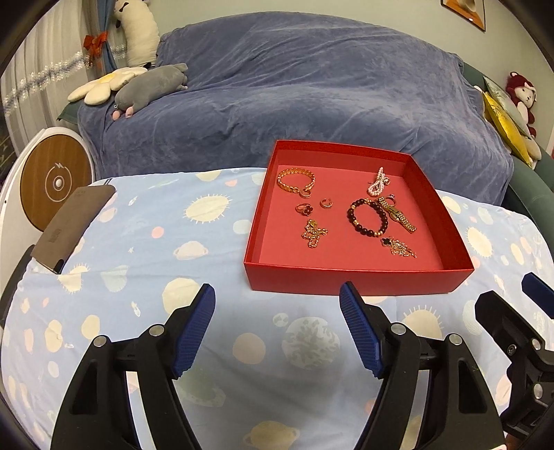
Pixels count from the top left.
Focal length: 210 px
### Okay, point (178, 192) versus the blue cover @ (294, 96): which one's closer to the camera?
point (178, 192)

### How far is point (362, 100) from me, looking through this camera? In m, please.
0.688

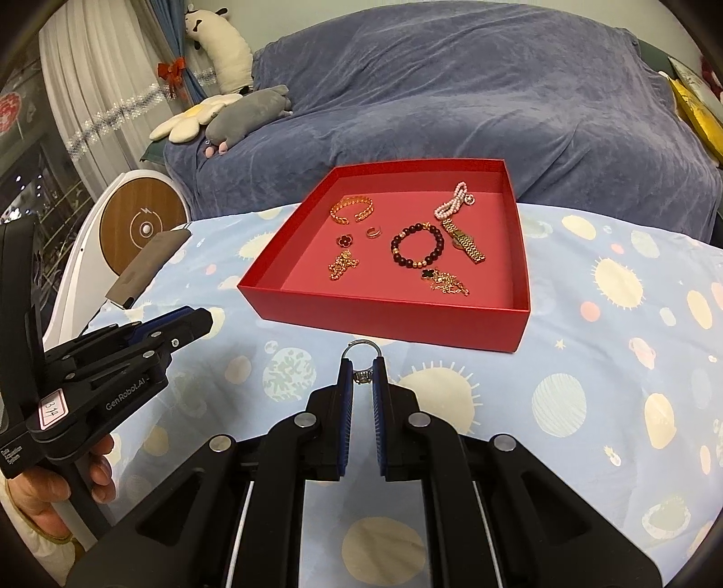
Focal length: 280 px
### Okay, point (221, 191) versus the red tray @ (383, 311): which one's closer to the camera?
red tray @ (383, 311)

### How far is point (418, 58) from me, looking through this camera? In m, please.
0.769

